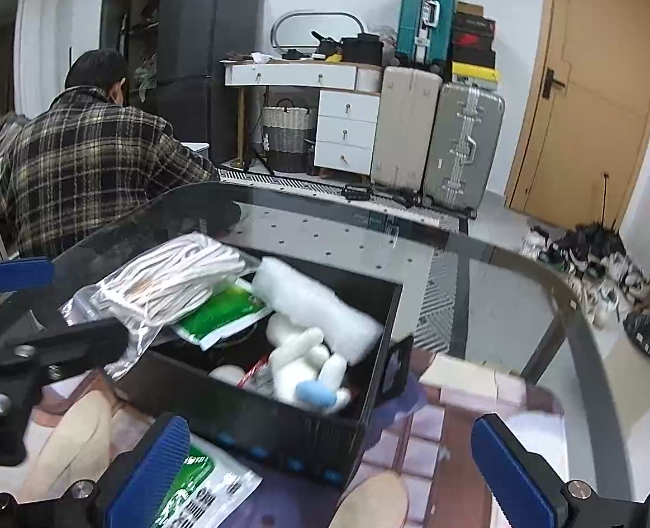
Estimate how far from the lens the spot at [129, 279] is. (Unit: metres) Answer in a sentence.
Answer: The depth of the spot at [129, 279] is 0.170 metres.
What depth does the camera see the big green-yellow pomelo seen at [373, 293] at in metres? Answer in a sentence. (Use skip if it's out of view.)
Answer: skip
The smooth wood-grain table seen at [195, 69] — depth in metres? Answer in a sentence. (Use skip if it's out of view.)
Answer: skip
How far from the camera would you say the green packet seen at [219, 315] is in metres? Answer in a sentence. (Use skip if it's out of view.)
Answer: From where the picture was taken, the green packet seen at [219, 315] is about 0.198 metres away.
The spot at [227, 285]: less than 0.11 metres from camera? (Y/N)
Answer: N
